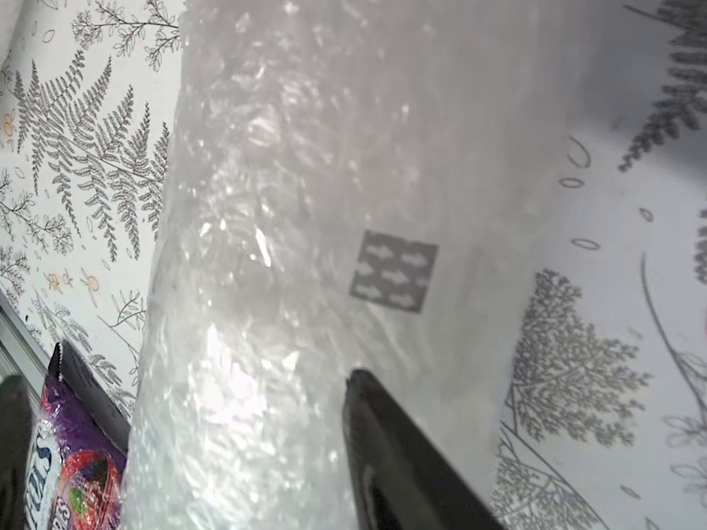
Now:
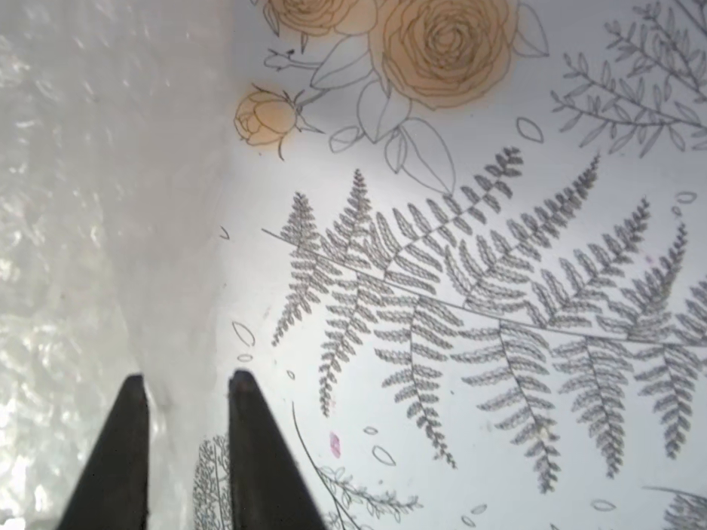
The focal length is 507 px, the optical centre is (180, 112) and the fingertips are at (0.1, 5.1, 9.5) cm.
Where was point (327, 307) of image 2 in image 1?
out of view
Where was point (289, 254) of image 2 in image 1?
[668, 41]
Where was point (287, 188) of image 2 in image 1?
out of view
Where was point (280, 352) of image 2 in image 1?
[632, 181]
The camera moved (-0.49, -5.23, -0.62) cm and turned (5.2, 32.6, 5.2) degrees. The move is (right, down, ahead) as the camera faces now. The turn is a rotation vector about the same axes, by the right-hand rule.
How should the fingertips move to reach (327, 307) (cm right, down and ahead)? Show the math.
Match in image 1: out of view, so can't triangulate
Depth by eye ≈ 16.5 cm
Right of the camera ≈ 4.8 cm
Down from the camera ≈ 5.9 cm
Offset = (right, down, depth) − fingertips = (4.8, 5.9, 16.5) − (0.1, 5.1, 9.5) = (4.7, 0.8, 7.0) cm
Between the fingers? no
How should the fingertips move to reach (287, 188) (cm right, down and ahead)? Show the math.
Match in image 1: out of view, so can't triangulate
Depth by eye ≈ 16.3 cm
Right of the camera = (x − centre x) × depth ÷ focal length = (287 − 180) × 16.3 ÷ 507 = 3.4 cm
Down from the camera = (y − centre y) × depth ÷ focal length = (188 − 112) × 16.3 ÷ 507 = 2.4 cm
Offset = (right, down, depth) − fingertips = (3.4, 2.4, 16.3) − (0.1, 5.1, 9.5) = (3.3, -2.7, 6.8) cm
Between the fingers? no
